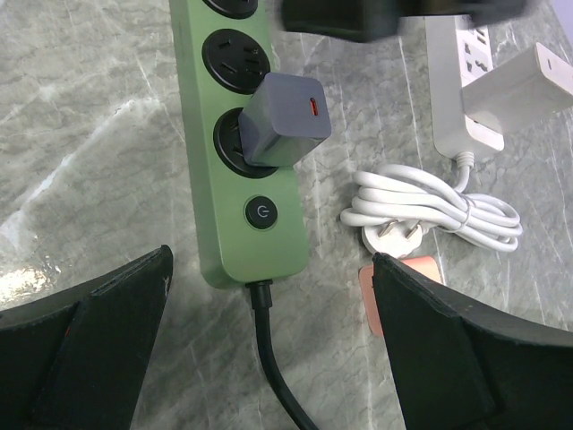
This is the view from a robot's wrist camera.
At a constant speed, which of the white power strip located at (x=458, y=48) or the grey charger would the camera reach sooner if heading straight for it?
the grey charger
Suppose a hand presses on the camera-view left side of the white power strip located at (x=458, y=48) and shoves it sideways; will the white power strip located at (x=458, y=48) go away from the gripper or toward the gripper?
away from the gripper
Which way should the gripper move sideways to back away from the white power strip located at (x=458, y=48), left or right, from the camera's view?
left
